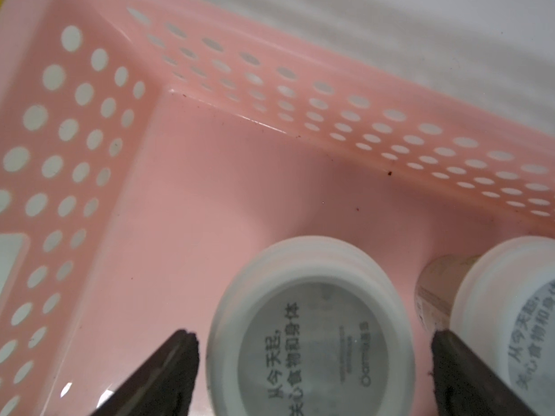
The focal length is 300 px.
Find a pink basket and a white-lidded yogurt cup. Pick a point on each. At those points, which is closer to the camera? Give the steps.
Pink basket: at (70, 132), depth ≈ 12.7 cm
White-lidded yogurt cup: at (308, 355), depth ≈ 9.0 cm
Compare the depths: 9.0 < 12.7
Answer: white-lidded yogurt cup
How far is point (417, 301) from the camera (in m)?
0.17
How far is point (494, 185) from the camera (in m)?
0.15
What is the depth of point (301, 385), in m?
0.09
